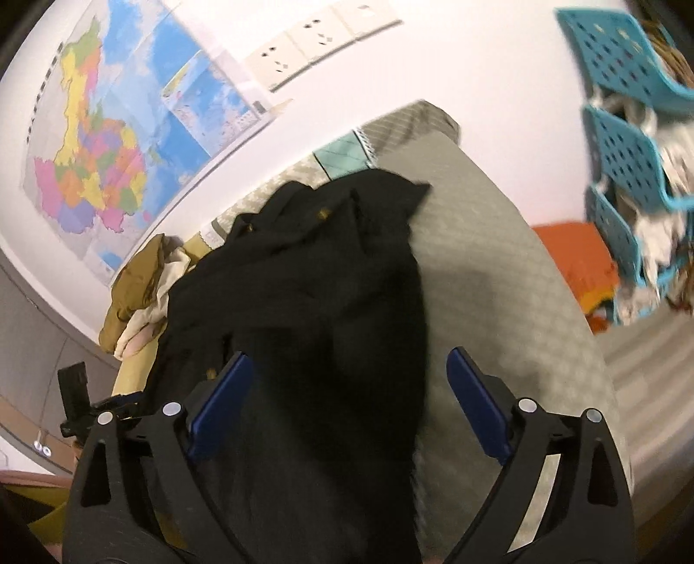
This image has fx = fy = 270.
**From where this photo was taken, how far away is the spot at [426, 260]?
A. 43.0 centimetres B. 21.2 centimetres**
B

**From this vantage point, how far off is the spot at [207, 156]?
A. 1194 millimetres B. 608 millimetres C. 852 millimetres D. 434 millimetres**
D

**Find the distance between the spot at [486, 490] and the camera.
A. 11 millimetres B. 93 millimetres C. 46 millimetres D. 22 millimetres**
B

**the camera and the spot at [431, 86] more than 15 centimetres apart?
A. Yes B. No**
A

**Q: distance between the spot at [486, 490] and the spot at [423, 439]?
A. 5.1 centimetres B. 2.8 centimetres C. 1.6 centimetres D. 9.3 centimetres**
A

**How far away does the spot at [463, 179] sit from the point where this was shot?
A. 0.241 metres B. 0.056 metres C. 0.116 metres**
A

